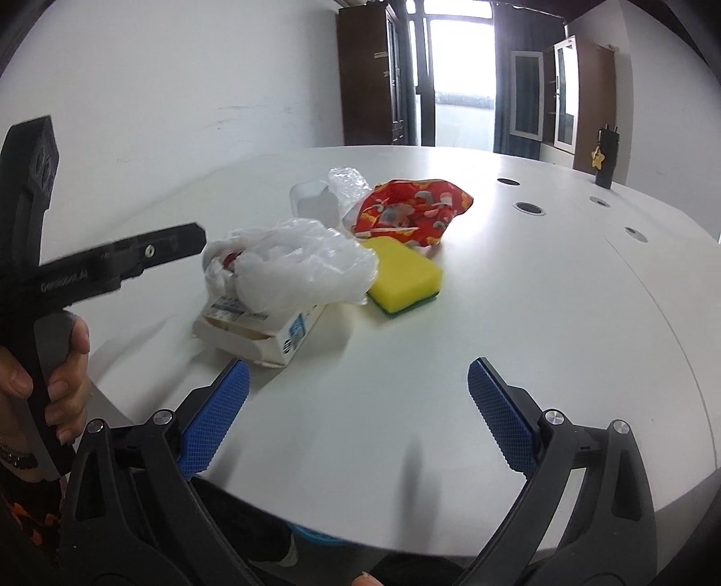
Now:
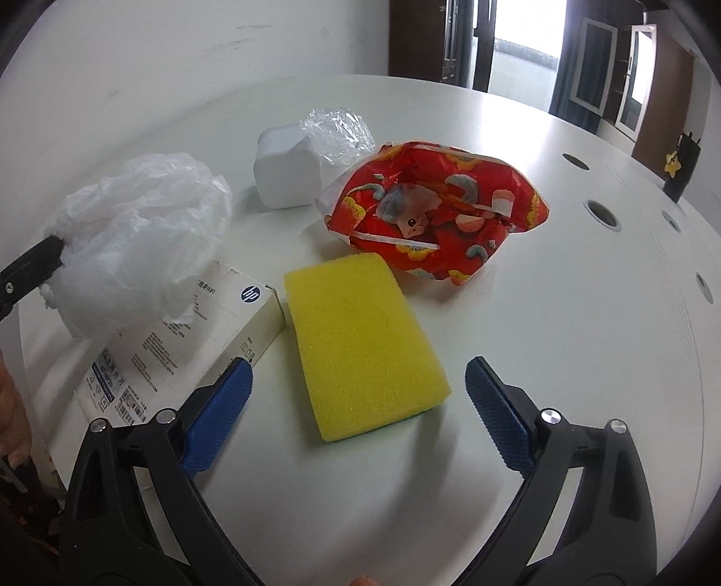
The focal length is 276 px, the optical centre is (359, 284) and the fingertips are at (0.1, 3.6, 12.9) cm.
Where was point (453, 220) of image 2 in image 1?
[422, 214]
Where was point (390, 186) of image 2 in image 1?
[386, 205]
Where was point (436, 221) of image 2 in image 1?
[414, 217]
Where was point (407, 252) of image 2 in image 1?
[403, 232]
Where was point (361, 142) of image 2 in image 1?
[364, 184]
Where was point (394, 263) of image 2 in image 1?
[398, 239]
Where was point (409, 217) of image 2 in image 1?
[399, 221]
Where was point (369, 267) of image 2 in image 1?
[388, 241]
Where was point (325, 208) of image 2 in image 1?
[350, 222]
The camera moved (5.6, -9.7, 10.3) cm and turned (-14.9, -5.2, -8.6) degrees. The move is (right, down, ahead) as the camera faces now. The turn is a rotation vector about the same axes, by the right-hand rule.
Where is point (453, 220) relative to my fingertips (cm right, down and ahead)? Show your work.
Same point in image 1: (422, 214)
Lens distortion: small
Corrected for the turn = (422, 214) rotated by (14.9, 5.2, 8.6) degrees = (474, 141)
Parallax in y = 141 - 220 = -79 px
Pixels from centre = 141 - 284 = -143 px
Depth = (focal length · move down - pixels from centre · move ahead) / parallax = (276 · (-9.7) - (-143) · 10.3) / (-79) = (-2677.2 - (-1472.9)) / (-79) = -1204.3 / (-79) = 15.2 cm
Right of the camera ≈ 5.5 cm
Down from the camera ≈ -3.8 cm
From the fingertips = (right, down, depth) - fingertips = (5.5, -3.8, 15.2) - (0.1, 3.6, 12.9) = (5.4, -7.4, 2.3) cm
Between the fingers? no
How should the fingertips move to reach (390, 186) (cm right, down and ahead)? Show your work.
Same point in image 1: (386, 205)
Lens distortion: small
Corrected for the turn = (386, 205) rotated by (14.9, 5.2, 8.6) degrees = (435, 125)
Parallax in y = 125 - 186 = -61 px
Pixels from centre = 125 - 284 = -159 px
Depth = (focal length · move down - pixels from centre · move ahead) / parallax = (276 · (-9.7) - (-159) · 10.3) / (-61) = (-2677.2 - (-1637.7)) / (-61) = -1039.5 / (-61) = 17.0 cm
Right of the camera ≈ 2.0 cm
Down from the camera ≈ -6.3 cm
From the fingertips = (right, down, depth) - fingertips = (2.0, -6.3, 17.0) - (0.1, 3.6, 12.9) = (1.9, -9.9, 4.1) cm
Between the fingers? no
